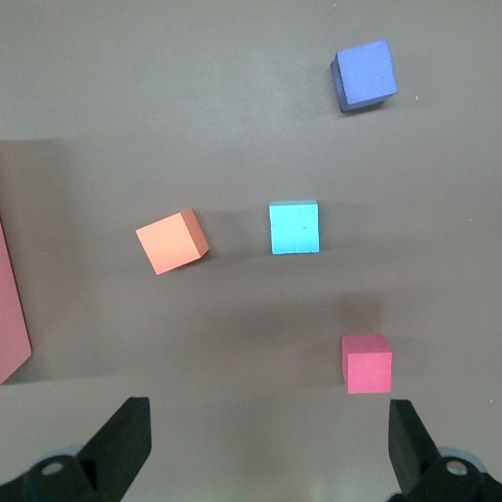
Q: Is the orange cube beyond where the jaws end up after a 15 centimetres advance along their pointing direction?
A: Yes
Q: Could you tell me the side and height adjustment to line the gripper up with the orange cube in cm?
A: 13.9 centimetres to the left / 5.1 centimetres up
